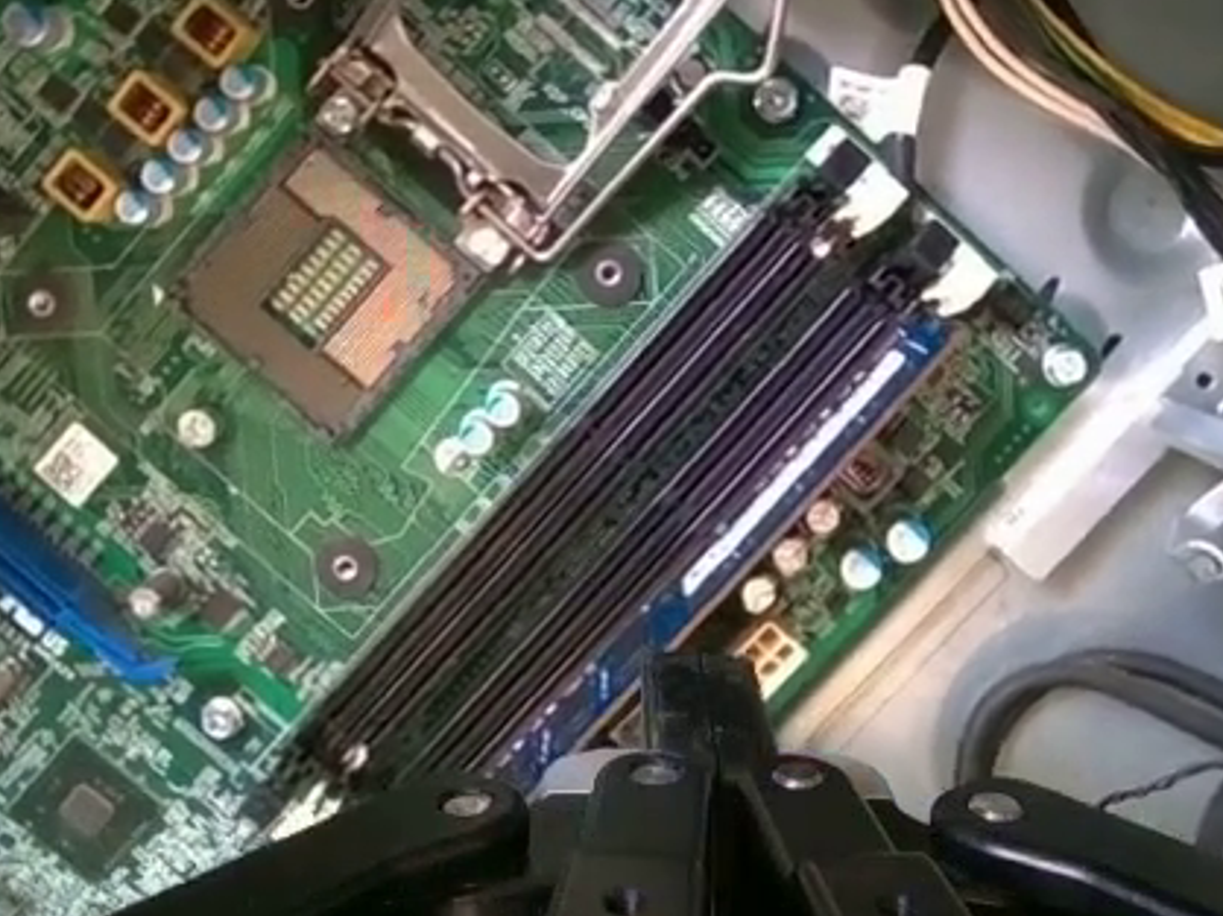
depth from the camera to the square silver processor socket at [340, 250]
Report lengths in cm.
21.3 cm
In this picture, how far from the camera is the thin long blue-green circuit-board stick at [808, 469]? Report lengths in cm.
18.6 cm
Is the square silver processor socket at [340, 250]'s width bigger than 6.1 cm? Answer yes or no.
no
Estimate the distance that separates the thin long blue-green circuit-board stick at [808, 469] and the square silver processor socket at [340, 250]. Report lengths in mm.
94 mm
